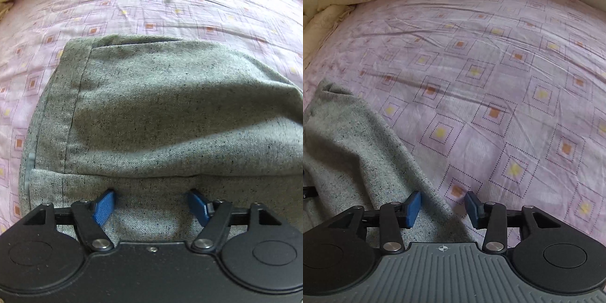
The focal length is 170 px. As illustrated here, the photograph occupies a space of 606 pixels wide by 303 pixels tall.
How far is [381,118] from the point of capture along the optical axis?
0.169 meters

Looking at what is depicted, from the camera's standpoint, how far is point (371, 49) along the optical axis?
0.270m

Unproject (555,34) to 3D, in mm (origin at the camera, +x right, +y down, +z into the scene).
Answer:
(154, -174, 184)

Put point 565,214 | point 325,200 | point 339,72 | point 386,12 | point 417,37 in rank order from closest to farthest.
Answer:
point 565,214 → point 325,200 → point 417,37 → point 339,72 → point 386,12

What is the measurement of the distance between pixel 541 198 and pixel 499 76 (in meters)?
0.137

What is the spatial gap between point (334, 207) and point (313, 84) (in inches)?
14.43

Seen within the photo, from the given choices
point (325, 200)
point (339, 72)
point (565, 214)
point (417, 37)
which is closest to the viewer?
point (565, 214)

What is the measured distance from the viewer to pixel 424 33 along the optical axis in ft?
0.792

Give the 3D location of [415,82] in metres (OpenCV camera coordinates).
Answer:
(-0.049, -0.090, 0.210)

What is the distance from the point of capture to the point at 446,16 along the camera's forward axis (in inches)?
9.64

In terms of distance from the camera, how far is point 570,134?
148mm

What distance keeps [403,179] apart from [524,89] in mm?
156

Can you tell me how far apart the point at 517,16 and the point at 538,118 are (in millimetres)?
195

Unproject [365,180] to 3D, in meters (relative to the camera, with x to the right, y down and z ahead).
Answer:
(-0.081, 0.027, 0.143)

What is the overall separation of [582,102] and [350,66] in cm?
38.8

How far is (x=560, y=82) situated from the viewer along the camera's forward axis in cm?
16.5

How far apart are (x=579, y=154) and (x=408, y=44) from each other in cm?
28.6

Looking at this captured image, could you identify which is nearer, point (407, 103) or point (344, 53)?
point (407, 103)

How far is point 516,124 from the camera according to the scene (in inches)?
6.48

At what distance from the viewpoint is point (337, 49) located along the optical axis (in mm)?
329

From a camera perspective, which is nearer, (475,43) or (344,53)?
(475,43)

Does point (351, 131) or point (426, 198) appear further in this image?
point (351, 131)

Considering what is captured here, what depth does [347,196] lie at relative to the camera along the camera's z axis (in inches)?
6.06
